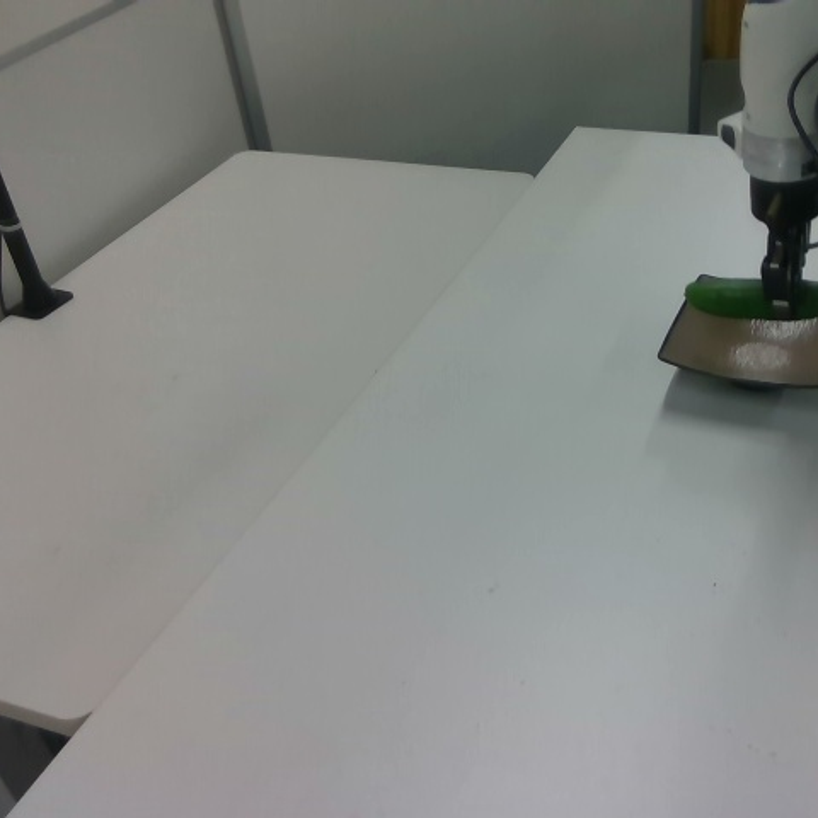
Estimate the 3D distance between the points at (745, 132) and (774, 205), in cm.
8.1
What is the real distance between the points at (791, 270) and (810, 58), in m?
0.24
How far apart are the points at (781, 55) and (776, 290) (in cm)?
25.8
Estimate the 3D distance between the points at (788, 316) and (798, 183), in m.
0.16
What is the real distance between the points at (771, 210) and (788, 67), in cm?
15.7
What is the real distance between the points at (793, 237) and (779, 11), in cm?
24.2
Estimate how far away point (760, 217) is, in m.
1.07
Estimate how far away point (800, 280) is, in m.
1.16
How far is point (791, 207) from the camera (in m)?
1.04
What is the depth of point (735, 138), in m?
1.06
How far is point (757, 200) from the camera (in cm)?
106.2
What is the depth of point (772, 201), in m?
1.05
